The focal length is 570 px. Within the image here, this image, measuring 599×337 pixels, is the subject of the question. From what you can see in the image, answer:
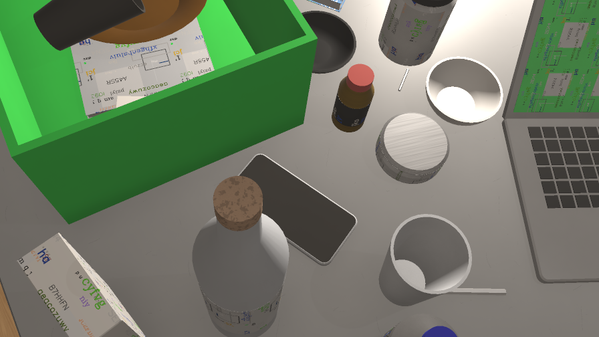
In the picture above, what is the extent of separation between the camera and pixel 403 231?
0.566m

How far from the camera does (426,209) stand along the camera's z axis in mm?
679

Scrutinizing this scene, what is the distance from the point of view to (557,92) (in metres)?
0.713

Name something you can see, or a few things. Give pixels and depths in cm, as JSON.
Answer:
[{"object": "phone", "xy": [301, 210], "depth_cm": 65.7}, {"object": "bottle", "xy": [353, 98], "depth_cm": 65.1}, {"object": "bowl", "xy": [463, 91], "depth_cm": 75.2}]

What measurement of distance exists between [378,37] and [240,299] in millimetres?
478

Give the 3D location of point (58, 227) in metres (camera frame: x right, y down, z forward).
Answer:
(-0.269, 0.066, 0.635)

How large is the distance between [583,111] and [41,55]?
0.699 m

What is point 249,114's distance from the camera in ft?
2.057

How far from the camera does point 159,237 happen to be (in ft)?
2.096

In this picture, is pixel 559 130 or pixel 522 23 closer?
pixel 559 130

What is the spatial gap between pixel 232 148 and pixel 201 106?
0.119 m

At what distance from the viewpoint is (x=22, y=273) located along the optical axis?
24.01 inches

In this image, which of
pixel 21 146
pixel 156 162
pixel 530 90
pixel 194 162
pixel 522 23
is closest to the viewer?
pixel 21 146

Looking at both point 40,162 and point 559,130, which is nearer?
point 40,162

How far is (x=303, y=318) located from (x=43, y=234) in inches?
11.93

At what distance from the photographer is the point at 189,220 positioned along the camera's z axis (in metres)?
0.650

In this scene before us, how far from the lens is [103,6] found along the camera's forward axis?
63.3 centimetres

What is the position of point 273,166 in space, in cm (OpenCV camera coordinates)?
(-3.1, -0.2, 67.8)
